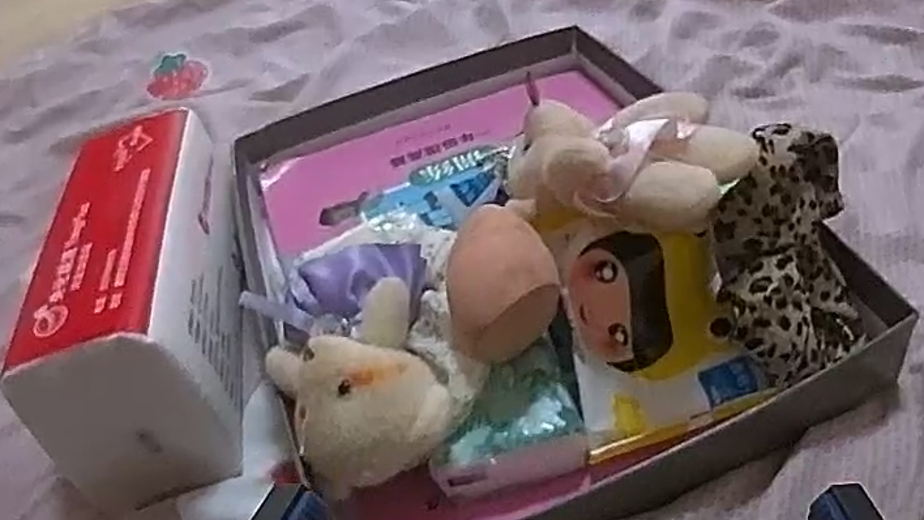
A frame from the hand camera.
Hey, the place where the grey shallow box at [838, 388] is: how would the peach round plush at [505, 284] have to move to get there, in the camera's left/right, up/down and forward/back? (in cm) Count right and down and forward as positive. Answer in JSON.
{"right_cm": 11.8, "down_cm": 3.8, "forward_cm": 1.5}
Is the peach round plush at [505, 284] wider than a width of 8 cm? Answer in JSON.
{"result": false}
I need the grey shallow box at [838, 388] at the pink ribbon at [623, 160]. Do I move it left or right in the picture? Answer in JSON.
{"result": "left"}
